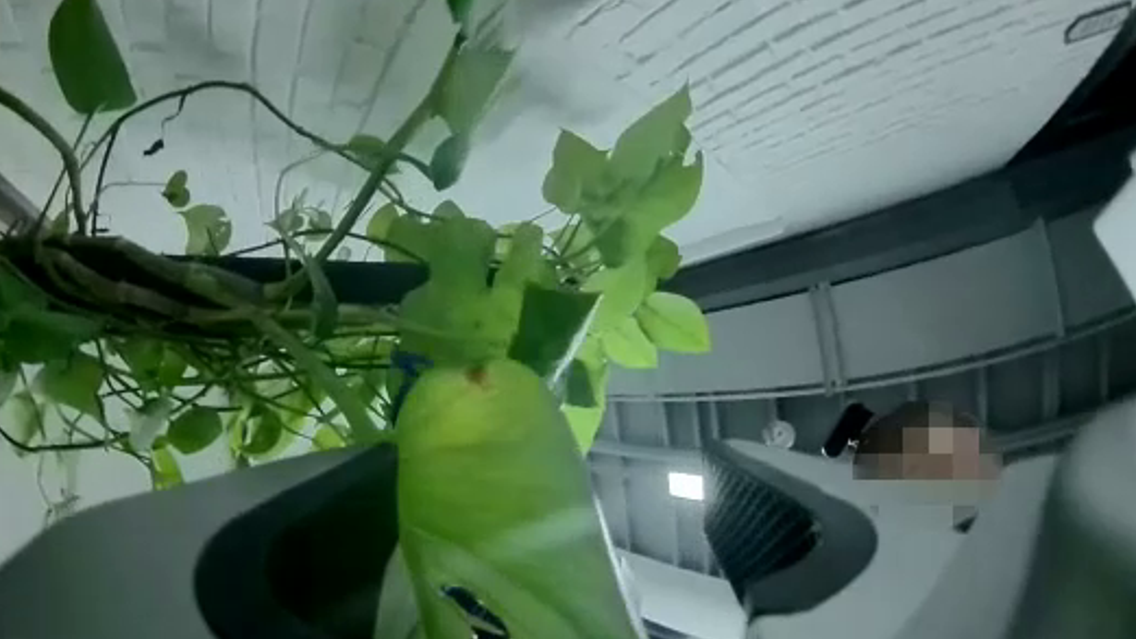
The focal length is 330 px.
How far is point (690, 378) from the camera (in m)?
2.215
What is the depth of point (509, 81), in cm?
49.8
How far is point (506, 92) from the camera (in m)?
0.522
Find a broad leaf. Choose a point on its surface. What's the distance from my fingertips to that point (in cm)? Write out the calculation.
Where the fingertips would meet: pixel (573, 440), depth: about 11.0 cm
Broad leaf: pixel (670, 319), depth: about 65.8 cm
Forward = object depth - fingertip depth = 65.8 - 11.0 = 54.8 cm
Right of the fingertips: about 24.1 cm
Down from the fingertips: about 1.0 cm
Distance = sqrt(forward^2 + right^2 + down^2) = sqrt(54.8^2 + 24.1^2 + 1.0^2) = 59.9 cm
